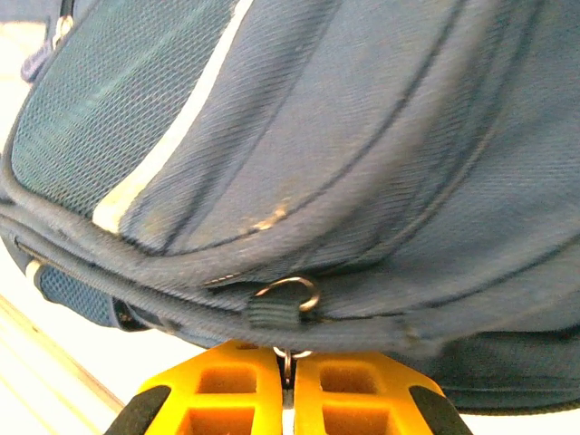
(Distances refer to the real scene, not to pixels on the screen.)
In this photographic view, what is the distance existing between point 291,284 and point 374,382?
0.03m

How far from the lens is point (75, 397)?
10.87 inches

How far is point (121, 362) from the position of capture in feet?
0.84

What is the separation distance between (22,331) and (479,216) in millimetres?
374

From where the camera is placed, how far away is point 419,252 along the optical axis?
8.9 cm

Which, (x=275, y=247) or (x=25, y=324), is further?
(x=25, y=324)

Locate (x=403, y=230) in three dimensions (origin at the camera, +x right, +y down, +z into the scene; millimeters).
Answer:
(28, 3, 89)

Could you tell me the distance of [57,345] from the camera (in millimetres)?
287

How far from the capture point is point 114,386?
25.8 centimetres

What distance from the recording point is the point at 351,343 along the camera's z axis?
80 millimetres

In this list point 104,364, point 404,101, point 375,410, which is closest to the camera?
point 375,410

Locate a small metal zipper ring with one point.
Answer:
(288,355)

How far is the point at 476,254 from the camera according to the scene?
0.280 ft

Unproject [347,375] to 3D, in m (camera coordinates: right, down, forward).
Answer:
(0.011, 0.033, 0.072)

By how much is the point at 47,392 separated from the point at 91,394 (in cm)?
5.5

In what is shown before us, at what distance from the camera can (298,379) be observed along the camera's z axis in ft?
0.21

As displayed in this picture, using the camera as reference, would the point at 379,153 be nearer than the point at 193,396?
No

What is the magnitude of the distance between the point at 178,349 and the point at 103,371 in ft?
0.25
